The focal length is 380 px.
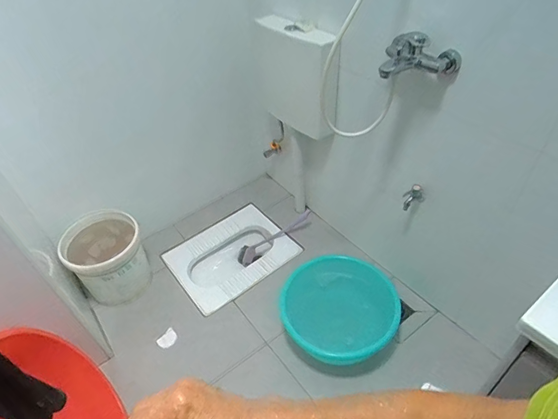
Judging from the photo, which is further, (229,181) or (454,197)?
(229,181)

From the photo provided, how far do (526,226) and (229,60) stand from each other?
136.5cm

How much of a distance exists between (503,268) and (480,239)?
0.431 ft

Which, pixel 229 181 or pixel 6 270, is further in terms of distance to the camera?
pixel 229 181

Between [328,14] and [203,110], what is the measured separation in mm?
981

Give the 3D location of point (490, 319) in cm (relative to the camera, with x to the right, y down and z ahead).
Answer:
(82.3, 42.7, 146.7)

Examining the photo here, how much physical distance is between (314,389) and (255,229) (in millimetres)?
841

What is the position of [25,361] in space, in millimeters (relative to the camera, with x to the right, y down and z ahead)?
(-754, 451, 1121)

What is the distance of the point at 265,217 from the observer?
1.943 m

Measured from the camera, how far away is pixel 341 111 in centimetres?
132.0

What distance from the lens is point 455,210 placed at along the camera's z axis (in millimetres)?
1288

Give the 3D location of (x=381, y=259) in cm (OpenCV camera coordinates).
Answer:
(47.8, 23.5, 175.4)

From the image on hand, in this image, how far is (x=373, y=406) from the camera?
351 millimetres

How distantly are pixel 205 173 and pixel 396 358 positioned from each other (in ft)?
4.598

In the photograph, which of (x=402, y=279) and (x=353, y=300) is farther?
(x=402, y=279)

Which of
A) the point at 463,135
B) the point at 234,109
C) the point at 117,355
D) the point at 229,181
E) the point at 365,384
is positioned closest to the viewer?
the point at 463,135

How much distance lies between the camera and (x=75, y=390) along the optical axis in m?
1.214

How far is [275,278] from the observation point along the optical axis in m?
1.754

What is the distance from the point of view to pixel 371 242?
1729 mm

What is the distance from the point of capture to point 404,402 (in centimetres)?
35.0

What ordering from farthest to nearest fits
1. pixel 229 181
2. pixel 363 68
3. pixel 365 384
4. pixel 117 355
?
pixel 229 181 → pixel 117 355 → pixel 365 384 → pixel 363 68

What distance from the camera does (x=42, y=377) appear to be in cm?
115.2

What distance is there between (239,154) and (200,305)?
0.853 m
